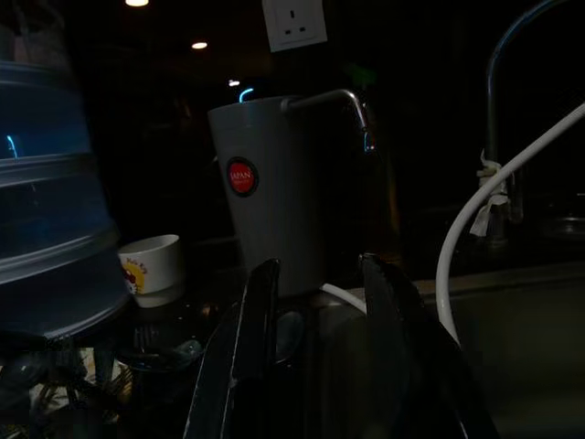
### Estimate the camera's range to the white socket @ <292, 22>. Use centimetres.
Around 51.3 centimetres

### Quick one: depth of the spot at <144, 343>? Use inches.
Around 14.9 inches

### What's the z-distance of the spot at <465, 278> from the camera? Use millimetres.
Around 475 millimetres

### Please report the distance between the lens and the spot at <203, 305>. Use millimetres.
Around 476 millimetres

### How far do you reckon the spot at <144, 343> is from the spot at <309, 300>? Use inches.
Around 7.7 inches

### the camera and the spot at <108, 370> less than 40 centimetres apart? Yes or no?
Yes

